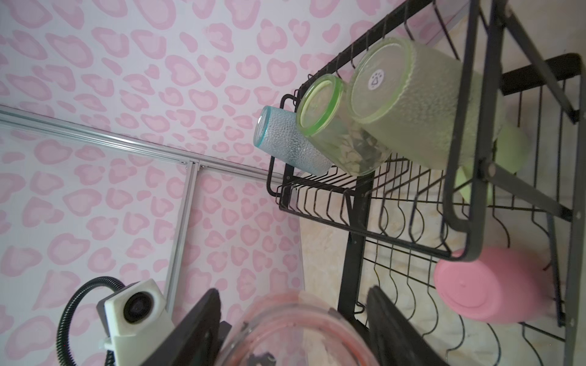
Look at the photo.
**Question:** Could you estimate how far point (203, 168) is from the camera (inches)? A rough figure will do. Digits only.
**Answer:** 30

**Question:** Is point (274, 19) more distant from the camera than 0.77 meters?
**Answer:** no

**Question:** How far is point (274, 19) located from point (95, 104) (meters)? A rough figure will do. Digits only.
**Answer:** 0.52

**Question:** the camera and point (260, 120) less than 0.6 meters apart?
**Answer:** yes

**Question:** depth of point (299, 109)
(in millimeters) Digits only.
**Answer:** 237

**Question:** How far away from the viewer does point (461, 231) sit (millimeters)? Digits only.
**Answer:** 116

